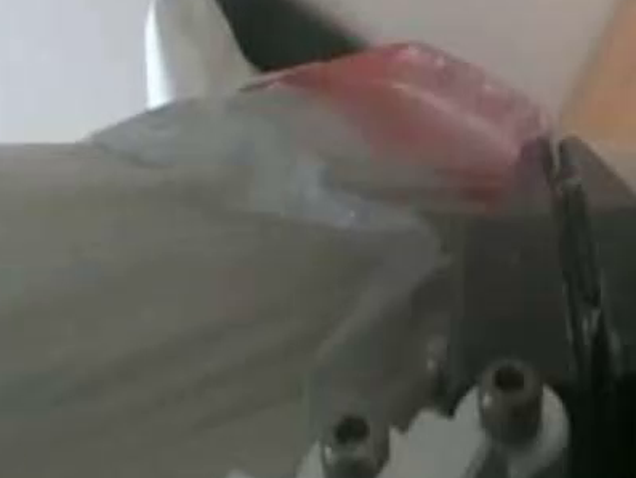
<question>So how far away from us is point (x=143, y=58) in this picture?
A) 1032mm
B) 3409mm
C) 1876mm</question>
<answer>A</answer>
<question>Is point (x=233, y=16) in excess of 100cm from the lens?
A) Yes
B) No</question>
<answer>B</answer>
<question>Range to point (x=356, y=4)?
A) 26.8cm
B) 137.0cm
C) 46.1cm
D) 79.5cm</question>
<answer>D</answer>
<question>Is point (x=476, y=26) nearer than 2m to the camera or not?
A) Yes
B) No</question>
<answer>A</answer>
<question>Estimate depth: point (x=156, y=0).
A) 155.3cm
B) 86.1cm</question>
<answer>B</answer>
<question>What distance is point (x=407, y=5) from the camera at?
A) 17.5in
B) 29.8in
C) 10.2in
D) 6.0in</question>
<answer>B</answer>
